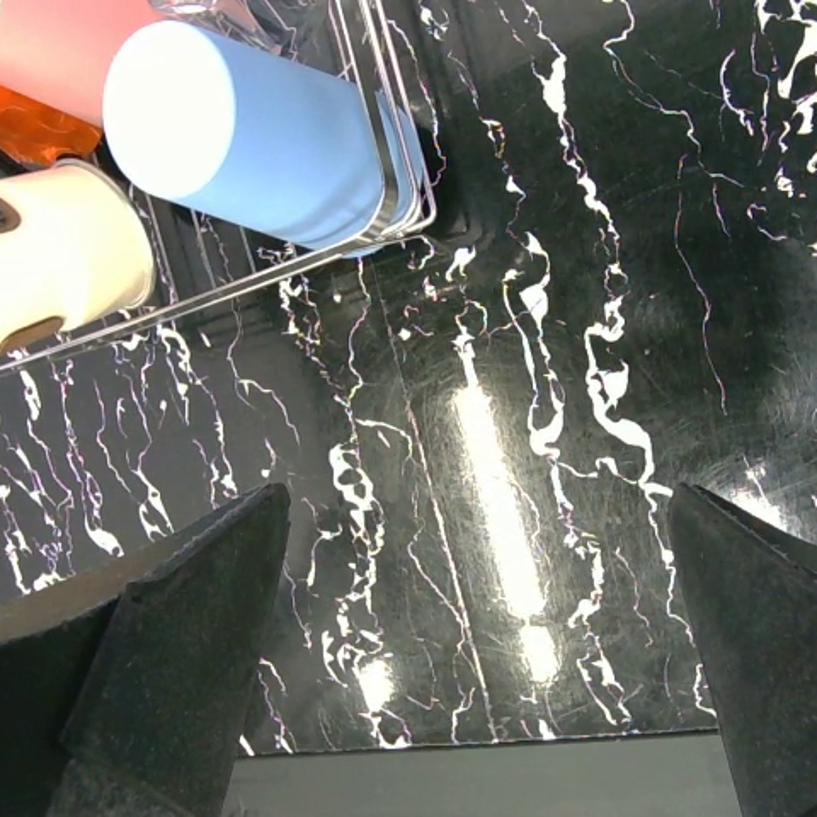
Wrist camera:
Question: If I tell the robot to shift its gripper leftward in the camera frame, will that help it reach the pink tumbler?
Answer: Yes.

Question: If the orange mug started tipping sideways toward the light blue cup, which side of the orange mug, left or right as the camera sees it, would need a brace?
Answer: Right.

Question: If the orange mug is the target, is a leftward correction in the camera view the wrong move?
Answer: No.

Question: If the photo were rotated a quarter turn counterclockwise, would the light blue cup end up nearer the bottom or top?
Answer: Bottom.

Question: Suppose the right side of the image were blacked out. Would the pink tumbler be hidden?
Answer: No.

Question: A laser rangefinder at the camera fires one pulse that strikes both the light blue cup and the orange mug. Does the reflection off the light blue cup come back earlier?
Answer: Yes.

